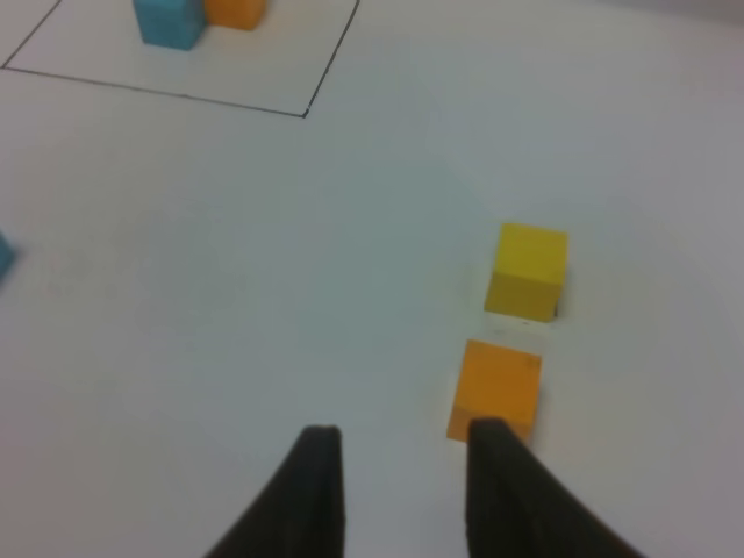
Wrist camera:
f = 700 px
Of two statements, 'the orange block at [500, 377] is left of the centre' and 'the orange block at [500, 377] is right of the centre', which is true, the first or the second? The second.
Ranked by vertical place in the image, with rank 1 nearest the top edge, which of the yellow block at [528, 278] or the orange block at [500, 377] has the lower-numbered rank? The yellow block.
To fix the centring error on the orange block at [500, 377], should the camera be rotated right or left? Right.
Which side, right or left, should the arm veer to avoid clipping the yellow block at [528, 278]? Left.
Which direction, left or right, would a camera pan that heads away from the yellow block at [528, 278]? Left.
